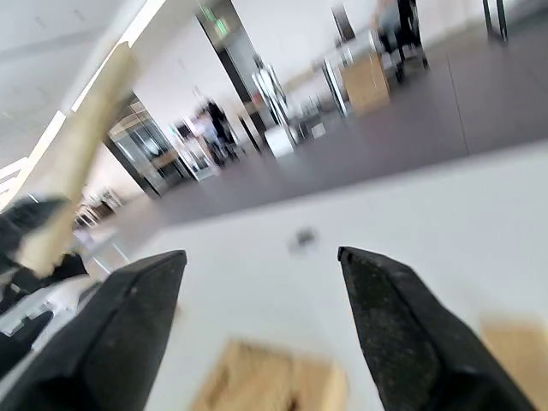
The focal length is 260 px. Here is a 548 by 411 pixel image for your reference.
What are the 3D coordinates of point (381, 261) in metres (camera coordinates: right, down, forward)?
(0.032, 0.010, 0.075)

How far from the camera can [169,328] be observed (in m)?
0.08

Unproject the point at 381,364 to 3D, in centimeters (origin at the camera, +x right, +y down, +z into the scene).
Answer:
(3.0, 3.7, 7.1)

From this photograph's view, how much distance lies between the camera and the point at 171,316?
86mm

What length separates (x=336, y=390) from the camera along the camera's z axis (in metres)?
0.20

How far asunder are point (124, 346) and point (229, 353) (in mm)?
240

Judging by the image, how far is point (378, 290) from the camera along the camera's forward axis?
0.07m

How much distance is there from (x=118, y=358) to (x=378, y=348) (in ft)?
0.22

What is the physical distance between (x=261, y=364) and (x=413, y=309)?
0.721ft

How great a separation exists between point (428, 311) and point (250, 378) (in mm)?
225

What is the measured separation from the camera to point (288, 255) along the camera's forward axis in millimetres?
407

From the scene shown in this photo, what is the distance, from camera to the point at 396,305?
0.210 ft

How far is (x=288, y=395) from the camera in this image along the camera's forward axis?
0.21 meters

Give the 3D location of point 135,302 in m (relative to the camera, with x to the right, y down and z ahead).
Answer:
(-0.033, 0.019, 0.065)

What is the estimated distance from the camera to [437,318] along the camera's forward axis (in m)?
0.06

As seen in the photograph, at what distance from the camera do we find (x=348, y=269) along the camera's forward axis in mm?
95
